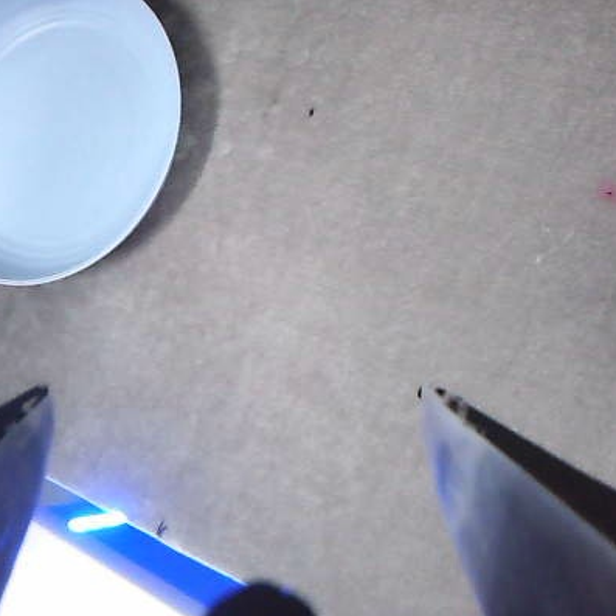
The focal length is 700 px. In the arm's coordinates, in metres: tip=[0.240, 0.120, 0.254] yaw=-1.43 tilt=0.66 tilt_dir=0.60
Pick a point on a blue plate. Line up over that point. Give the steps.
Blue plate: pixel (44, 124)
Where the gripper would land: (401, 416)
Offset right in the image ≈ -0.219 m
Offset up in the image ≈ 0.184 m
Image right, in the arm's axes = (cos(yaw), sin(yaw)) = (cos(-1.43), sin(-1.43)) = (0.140, -0.990)
Image up, in the arm's axes = (-sin(yaw), cos(yaw)) = (0.990, 0.140)
Move = offset right · image right + offset up · image up = -0.219 · (0.140, -0.990) + 0.184 · (0.990, 0.140) = (0.151, 0.243) m
New position = tip + move = (0.240, 0.120) + (0.151, 0.243) = (0.391, 0.363) m
Length of the move = √(0.151² + 0.243²) = 0.286 m
Lined up to begin with (within 0.02 m)? 0.286 ≥ 0.02, so no
